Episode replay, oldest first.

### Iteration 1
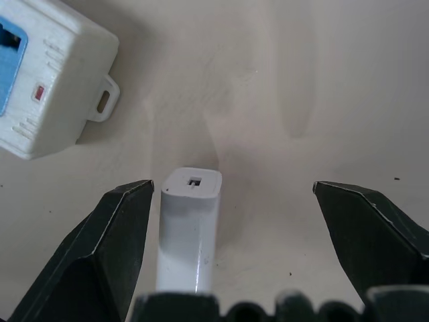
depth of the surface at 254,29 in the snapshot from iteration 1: 12 centimetres

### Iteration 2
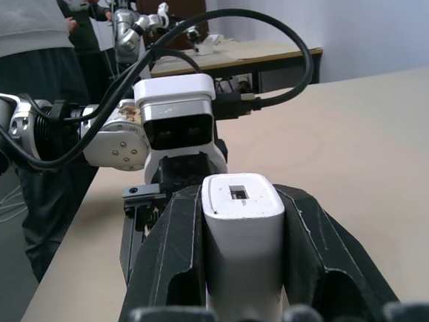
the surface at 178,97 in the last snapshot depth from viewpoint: 17 centimetres
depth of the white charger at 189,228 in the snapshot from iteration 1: 10 centimetres
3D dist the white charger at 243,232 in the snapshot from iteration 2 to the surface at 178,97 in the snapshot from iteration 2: 11 centimetres
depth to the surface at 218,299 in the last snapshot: 8 centimetres
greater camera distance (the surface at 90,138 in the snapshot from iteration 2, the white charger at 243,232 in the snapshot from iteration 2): The surface at 90,138 in the snapshot from iteration 2
